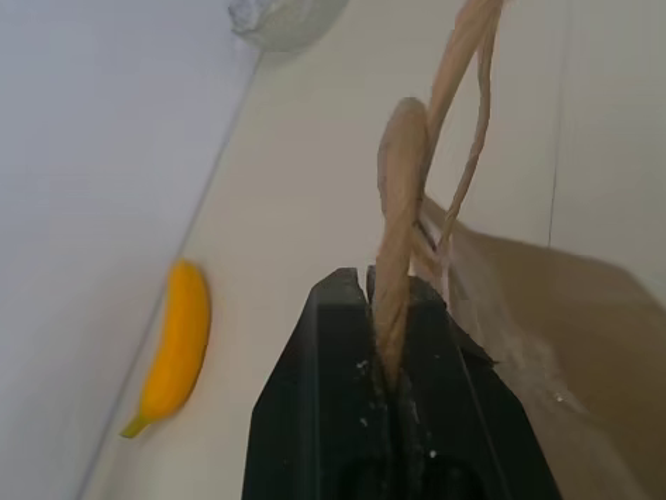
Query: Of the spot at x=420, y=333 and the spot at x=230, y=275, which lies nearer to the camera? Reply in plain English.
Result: Looks like the spot at x=420, y=333.
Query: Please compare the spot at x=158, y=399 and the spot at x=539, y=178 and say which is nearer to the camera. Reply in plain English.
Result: The spot at x=539, y=178 is the nearer one.
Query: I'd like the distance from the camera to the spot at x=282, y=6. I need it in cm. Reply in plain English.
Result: I'd estimate 59.2 centimetres.
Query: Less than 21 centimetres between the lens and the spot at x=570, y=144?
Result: No.
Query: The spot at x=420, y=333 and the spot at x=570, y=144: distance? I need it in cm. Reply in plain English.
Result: I'd say 28.9 centimetres.
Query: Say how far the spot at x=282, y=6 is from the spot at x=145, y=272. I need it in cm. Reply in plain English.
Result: Roughly 31.9 centimetres.
